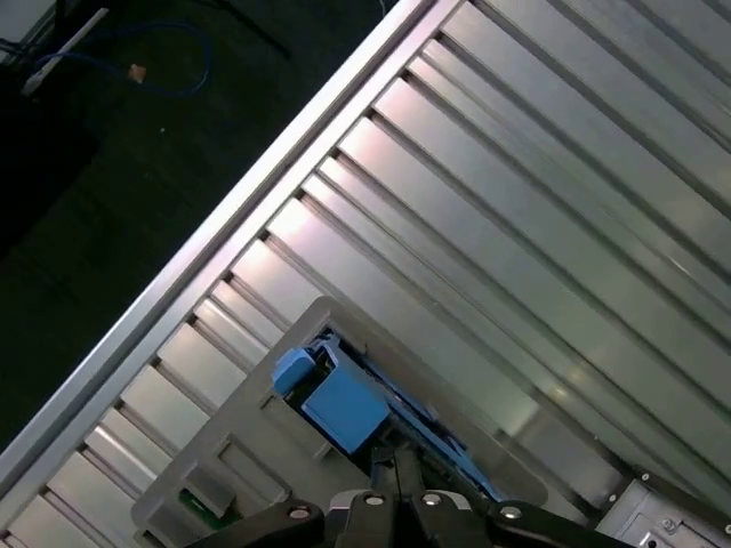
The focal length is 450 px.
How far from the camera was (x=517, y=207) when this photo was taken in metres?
0.331

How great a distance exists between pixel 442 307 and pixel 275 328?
0.396 ft

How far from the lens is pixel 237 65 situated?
1164 millimetres

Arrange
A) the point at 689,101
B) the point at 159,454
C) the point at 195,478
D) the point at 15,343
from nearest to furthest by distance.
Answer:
the point at 195,478 < the point at 159,454 < the point at 689,101 < the point at 15,343

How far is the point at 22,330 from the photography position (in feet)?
3.675

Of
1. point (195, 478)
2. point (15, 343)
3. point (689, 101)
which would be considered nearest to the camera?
point (195, 478)

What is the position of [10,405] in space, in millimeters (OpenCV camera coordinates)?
(-887, 315, 1114)

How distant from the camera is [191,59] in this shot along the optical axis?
1.161 meters

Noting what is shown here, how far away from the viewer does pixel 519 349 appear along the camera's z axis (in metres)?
0.327

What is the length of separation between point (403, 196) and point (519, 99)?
11.5 centimetres

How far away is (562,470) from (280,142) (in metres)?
0.314

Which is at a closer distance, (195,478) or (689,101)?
(195,478)

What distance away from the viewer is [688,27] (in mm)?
342

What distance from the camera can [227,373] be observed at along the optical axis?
1.051 feet

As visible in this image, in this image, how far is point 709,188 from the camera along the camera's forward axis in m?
0.334

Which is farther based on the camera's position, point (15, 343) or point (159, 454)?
point (15, 343)

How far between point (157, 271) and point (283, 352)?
94.3cm

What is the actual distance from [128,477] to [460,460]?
24.4 cm

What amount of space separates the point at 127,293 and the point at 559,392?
109.1cm

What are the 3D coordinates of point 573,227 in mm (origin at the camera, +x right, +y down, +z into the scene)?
(153, -38, 331)

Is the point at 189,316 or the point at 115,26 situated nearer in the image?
the point at 189,316

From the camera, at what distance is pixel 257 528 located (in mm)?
97

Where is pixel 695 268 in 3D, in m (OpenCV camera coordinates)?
(0.244, -0.008, 0.331)
